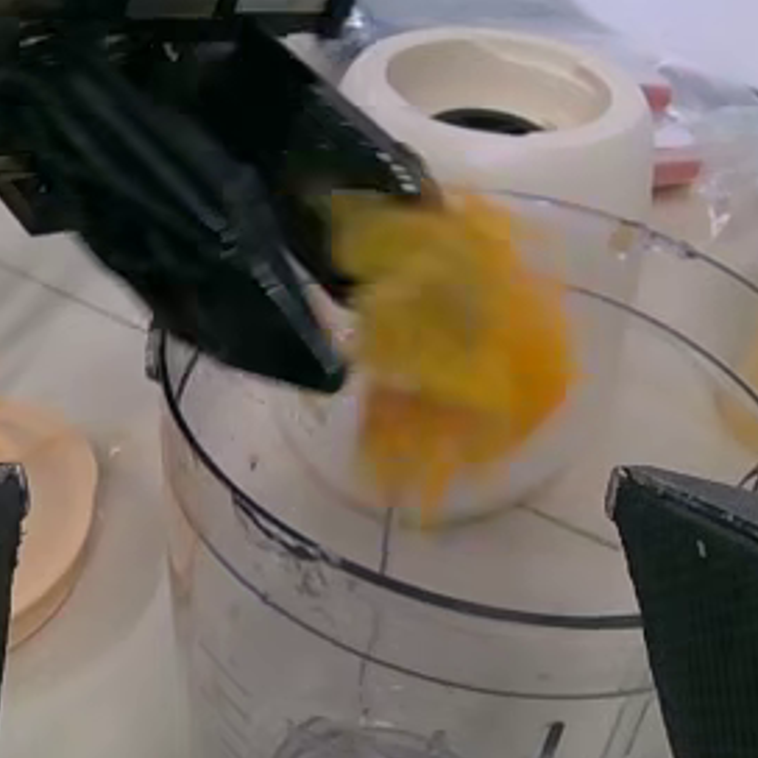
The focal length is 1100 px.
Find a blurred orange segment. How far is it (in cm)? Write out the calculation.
Location: (461, 333)
Edge pixels: (442, 194), (477, 476)
Size in the image = √((477 − 442)² + (476 − 194)²) = 284 px
True size ≈ 4.3 cm
Depth = focal length × true size ÷ size in the image = 1100 × 4.3 ÷ 284 = 16.7 cm
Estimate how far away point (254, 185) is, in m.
0.156
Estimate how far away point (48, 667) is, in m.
0.355
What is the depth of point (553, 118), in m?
0.390
